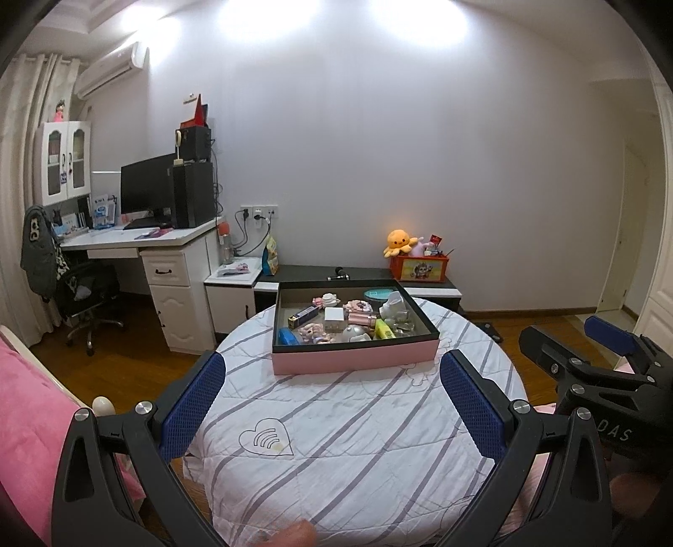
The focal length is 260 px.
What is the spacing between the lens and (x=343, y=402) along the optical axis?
0.340 m

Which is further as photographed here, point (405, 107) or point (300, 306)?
point (405, 107)

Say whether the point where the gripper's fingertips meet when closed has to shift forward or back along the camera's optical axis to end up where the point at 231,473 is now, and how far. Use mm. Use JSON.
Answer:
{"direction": "forward", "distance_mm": 89}

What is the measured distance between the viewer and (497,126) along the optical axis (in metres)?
1.281

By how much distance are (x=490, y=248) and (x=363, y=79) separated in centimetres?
143.4

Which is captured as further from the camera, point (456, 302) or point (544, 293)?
point (544, 293)

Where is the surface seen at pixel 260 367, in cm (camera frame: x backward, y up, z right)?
(-39.8, -14.9, -11.5)

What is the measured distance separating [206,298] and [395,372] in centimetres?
127.7

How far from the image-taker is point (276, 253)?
5.450 ft

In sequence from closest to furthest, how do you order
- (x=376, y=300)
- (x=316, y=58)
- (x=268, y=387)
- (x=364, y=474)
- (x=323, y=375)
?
(x=364, y=474)
(x=268, y=387)
(x=323, y=375)
(x=376, y=300)
(x=316, y=58)

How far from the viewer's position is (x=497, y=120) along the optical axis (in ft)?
4.145

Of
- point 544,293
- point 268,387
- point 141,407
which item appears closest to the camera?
point 141,407

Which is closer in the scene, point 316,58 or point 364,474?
point 364,474

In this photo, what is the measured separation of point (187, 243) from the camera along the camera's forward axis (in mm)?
1160

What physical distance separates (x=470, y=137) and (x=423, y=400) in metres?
1.672

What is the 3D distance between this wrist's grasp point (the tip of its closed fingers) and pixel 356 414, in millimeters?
246

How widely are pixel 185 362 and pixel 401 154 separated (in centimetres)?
180.1

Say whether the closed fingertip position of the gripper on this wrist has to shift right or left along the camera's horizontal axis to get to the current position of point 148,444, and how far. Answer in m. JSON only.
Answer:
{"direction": "left", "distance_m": 0.050}

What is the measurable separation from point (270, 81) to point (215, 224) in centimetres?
97.1

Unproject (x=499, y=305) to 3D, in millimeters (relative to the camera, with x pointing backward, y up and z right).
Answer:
(-1776, -233, 1373)

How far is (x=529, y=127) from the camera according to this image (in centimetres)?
124.6

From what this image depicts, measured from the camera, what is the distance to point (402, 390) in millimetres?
361

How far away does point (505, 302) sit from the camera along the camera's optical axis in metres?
1.766

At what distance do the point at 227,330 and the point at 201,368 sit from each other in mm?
1524

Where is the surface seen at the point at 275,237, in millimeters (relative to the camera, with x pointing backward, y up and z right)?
(-1627, 253, -348)

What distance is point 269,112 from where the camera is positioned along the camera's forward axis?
4.343ft

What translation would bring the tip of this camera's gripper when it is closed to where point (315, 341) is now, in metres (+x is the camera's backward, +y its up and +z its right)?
(-0.286, -0.071, -0.024)
